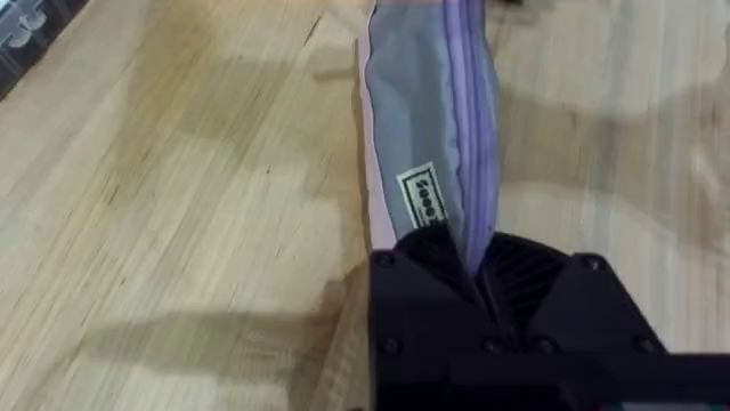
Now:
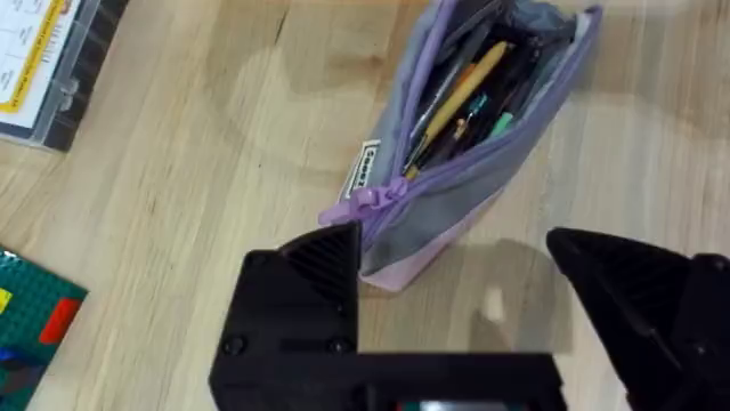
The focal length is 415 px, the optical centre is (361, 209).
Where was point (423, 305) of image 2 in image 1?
hidden
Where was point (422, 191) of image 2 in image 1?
moved
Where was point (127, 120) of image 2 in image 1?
[98, 83]
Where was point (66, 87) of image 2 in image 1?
[27, 18]
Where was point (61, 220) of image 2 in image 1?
out of view
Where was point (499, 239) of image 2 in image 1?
hidden
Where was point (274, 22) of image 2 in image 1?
[305, 22]
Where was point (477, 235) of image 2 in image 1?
hidden
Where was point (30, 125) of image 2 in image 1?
out of view
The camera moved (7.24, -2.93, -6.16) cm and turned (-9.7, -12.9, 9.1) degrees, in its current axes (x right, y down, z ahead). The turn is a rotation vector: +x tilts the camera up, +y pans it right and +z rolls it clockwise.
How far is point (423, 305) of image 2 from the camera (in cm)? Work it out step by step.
In image 1: hidden, so can't triangulate
Depth ≈ 29.6 cm
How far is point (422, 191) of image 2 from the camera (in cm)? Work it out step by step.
In image 1: it moved, so can't triangulate
Depth ≈ 21.5 cm
